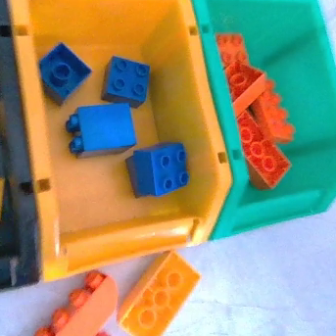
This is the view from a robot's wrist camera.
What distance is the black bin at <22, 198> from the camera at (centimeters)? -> It's 19.9 centimeters away.
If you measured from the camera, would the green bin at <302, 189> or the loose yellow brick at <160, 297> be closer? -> The loose yellow brick is closer to the camera.
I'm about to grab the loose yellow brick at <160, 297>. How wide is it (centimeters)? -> Just about 3.6 centimeters.
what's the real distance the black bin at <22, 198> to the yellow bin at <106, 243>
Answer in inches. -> Close to 2.7 inches.
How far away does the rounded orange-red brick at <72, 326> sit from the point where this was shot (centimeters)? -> It's 23.9 centimeters away.
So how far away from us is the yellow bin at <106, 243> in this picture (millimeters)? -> I'd estimate 243 millimeters.
